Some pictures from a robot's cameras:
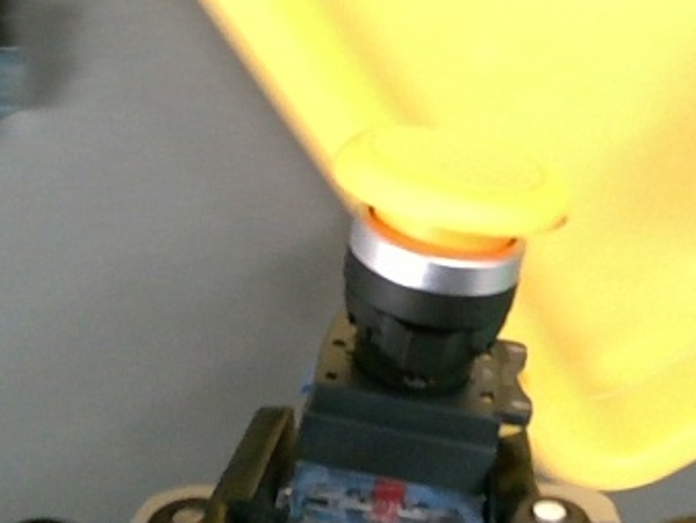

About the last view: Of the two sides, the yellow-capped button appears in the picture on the right.
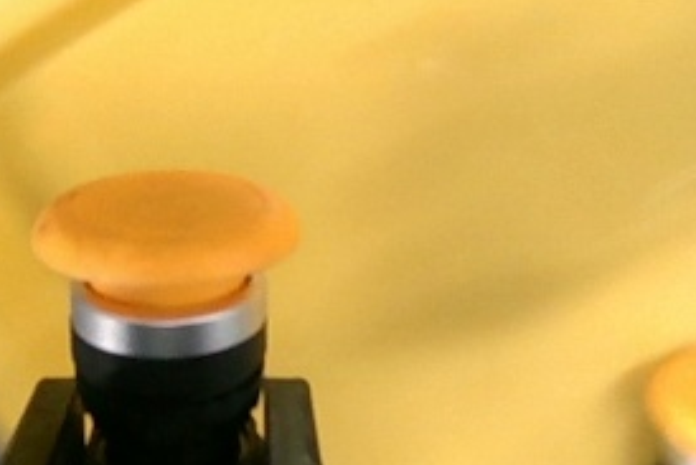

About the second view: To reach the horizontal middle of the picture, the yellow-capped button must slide right.
